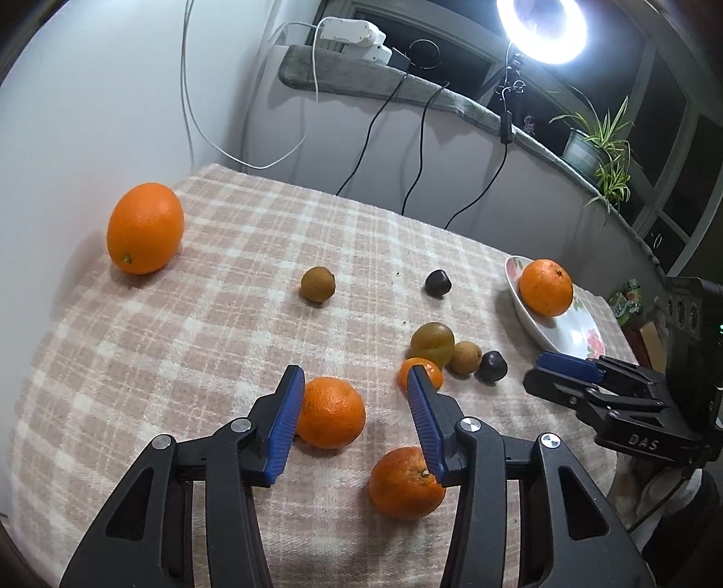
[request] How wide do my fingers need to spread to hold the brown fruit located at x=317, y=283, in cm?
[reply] 2.5 cm
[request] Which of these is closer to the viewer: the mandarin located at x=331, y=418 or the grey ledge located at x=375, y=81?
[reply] The mandarin
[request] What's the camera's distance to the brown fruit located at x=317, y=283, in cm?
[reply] 19.2 cm
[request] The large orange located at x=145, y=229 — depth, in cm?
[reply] 14.2 cm
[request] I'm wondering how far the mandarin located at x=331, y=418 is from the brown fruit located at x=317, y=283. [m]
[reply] 0.100 m
